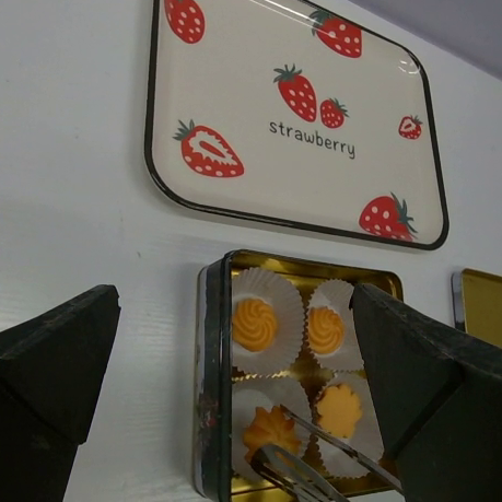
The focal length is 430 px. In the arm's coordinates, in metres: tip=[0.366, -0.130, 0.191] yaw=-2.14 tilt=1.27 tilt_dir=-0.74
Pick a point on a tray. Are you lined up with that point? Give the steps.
Tray: pixel (226, 76)
Going straight down, the gripper lands at: (119, 344)
Offset right in the image ≈ 0.071 m
Offset up in the image ≈ 0.247 m
Image right, in the arm's axes = (cos(yaw), sin(yaw)) = (cos(-2.14), sin(-2.14)) = (-0.539, -0.842)
Image up, in the arm's axes = (-sin(yaw), cos(yaw)) = (0.842, -0.539)
Move = offset right × image right + offset up × image up = 0.071 × (-0.539, -0.842) + 0.247 × (0.842, -0.539) = (0.170, -0.193) m
Goal = tip + move = (0.366, -0.130) + (0.170, -0.193) = (0.536, -0.323) m
Distance to move = √(0.170² + (-0.193)²) = 0.257 m
Lined up (within 0.02 m)? 0.257 ≥ 0.02, so no
